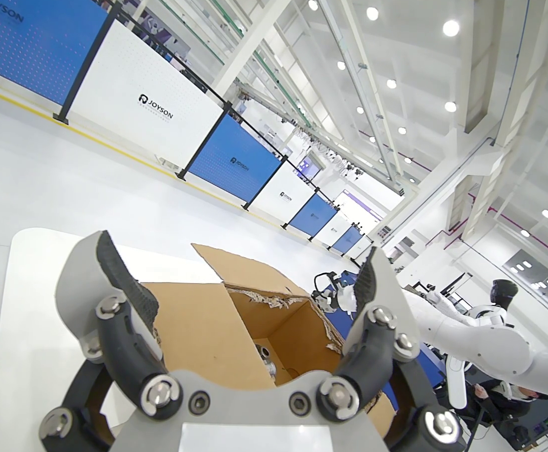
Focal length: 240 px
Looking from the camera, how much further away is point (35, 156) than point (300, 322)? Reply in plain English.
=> The range offset of point (35, 156) beyond point (300, 322) is 0.83 meters.
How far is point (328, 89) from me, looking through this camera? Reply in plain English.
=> The camera sees point (328, 89) at a depth of 8.61 meters.
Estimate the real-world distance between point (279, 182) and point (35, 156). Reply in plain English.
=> A string stretched from point (279, 182) to point (35, 156) would measure 3.43 meters.
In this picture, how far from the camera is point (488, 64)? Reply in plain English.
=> The depth of point (488, 64) is 5.16 meters.
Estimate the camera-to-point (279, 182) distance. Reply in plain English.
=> The camera sees point (279, 182) at a depth of 4.36 meters.
